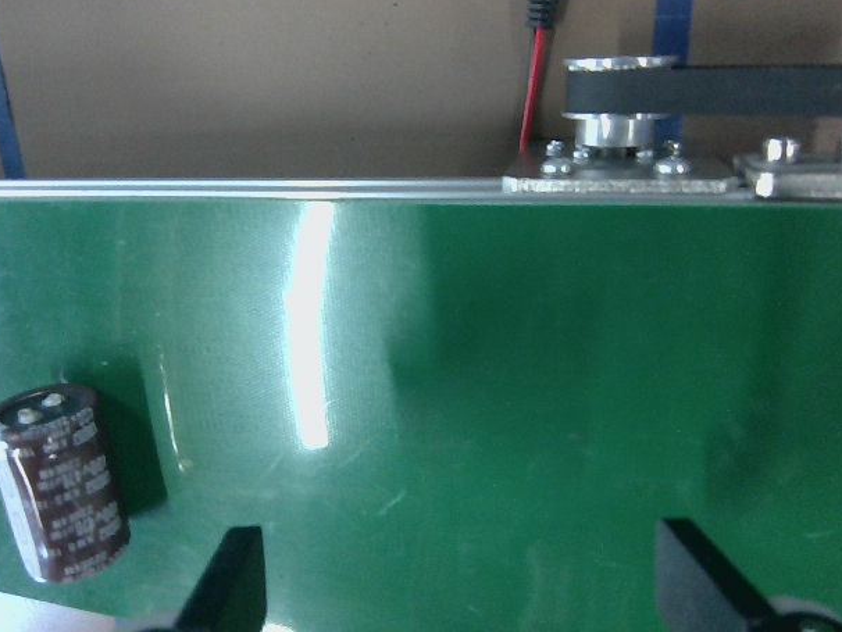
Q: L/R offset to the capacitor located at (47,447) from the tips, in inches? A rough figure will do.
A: 4 inches left
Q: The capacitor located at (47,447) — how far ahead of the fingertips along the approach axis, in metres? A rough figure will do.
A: about 0.02 metres
